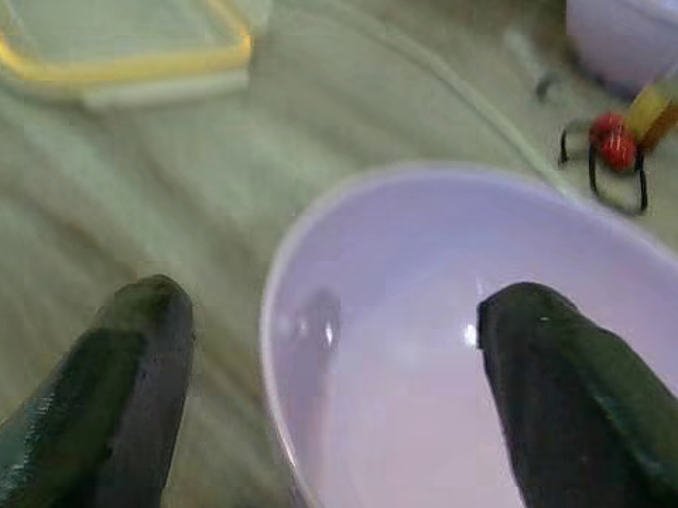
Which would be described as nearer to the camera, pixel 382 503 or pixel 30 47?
pixel 382 503

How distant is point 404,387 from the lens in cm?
18.0

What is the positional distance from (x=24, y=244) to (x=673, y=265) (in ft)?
0.661

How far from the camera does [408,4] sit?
410 millimetres

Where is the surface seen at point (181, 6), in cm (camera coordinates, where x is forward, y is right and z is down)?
(30.1, -8.3, -13.1)

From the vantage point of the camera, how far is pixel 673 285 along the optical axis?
16.8 centimetres

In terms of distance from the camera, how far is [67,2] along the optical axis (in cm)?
27.4

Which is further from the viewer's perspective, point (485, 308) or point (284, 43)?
point (284, 43)

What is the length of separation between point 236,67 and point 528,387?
0.811 feet

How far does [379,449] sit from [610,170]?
0.767 ft

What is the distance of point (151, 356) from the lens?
0.072m

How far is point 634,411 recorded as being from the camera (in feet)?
0.215

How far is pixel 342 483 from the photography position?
0.512ft

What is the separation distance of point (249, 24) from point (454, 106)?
0.121 meters

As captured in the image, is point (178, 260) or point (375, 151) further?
point (375, 151)

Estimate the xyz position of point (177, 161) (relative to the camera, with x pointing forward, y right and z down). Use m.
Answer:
(0.232, -0.067, -0.038)

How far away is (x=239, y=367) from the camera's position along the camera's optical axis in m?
0.172
